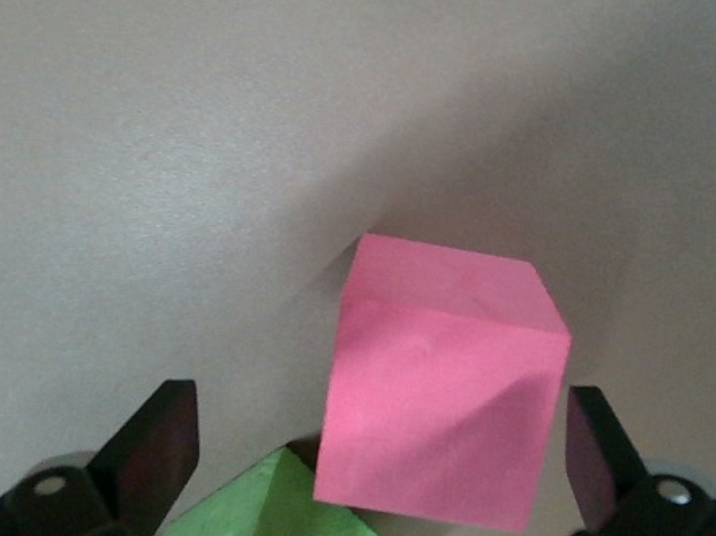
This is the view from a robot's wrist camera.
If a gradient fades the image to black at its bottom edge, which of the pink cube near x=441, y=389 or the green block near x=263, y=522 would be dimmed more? the green block
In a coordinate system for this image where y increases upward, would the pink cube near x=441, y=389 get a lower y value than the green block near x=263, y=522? no
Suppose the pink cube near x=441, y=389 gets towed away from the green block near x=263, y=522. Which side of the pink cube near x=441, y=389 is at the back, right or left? left
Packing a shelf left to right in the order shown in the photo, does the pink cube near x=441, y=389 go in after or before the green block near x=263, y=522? after
